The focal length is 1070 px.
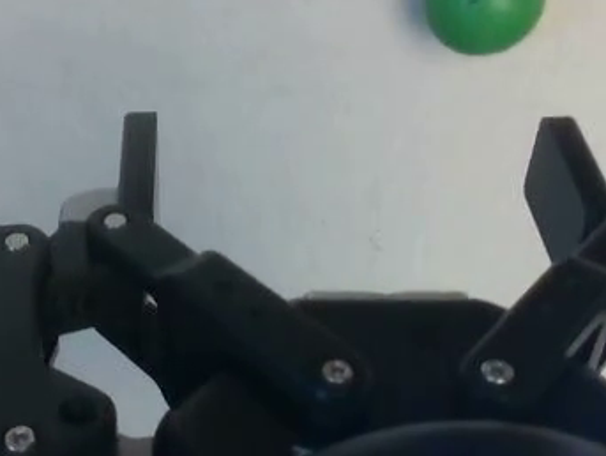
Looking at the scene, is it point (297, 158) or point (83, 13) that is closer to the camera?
point (83, 13)

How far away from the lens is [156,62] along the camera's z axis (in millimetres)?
457

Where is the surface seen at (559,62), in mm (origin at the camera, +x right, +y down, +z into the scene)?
(104, -67, 455)

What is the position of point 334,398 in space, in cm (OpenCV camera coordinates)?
(0.4, 2.1, 13.3)

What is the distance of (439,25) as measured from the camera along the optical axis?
16.25 inches

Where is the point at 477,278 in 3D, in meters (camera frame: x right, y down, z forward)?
(0.084, 0.024, 0.524)

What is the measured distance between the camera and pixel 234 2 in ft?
1.444

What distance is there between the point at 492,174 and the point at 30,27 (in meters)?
0.210

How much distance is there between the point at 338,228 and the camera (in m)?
0.507

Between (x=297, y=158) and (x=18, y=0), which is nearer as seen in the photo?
(x=18, y=0)

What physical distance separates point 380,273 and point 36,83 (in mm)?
185

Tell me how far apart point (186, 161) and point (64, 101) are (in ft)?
0.198

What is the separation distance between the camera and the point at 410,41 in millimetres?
450

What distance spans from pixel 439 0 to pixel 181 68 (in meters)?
0.114

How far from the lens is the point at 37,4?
1.448ft

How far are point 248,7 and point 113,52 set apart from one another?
2.38 inches

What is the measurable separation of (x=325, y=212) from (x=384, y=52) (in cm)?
8.5

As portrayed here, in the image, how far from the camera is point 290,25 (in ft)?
1.465

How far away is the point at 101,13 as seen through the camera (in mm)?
443

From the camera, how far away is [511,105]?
46.7cm
